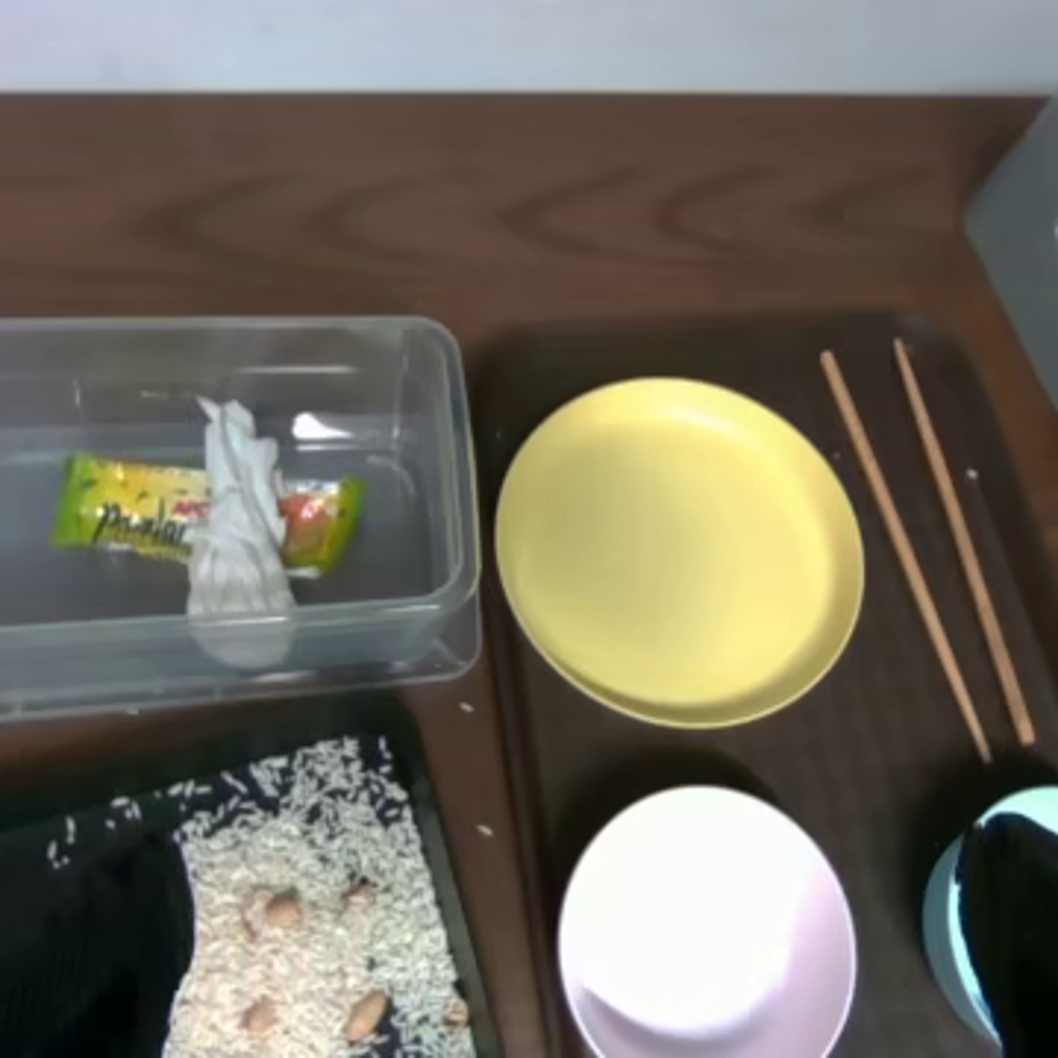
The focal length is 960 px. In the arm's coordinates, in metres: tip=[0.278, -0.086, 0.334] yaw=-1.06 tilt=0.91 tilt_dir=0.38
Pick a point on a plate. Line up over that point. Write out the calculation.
Plate: pixel (674, 515)
Spot straight below the gripper: (426, 953)
Gap right in the image: about 0.112 m
Gap up in the image: about 0.209 m
Image right, in the arm's axes = (cos(yaw), sin(yaw)) = (cos(-1.06), sin(-1.06)) = (0.489, -0.872)
Image up, in the arm's axes = (-sin(yaw), cos(yaw)) = (0.872, 0.489)
Move = gap right * image right + gap up * image up = 0.112 * (0.489, -0.872) + 0.209 * (0.872, 0.489) = (0.237, 0.005) m
Target = tip + move = (0.278, -0.086) + (0.237, 0.005) = (0.515, -0.081) m
Distance to move = sqrt(0.237^2 + 0.005^2) = 0.237 m
Lined up already (within 0.02 m)? 0.237 >= 0.02, so no
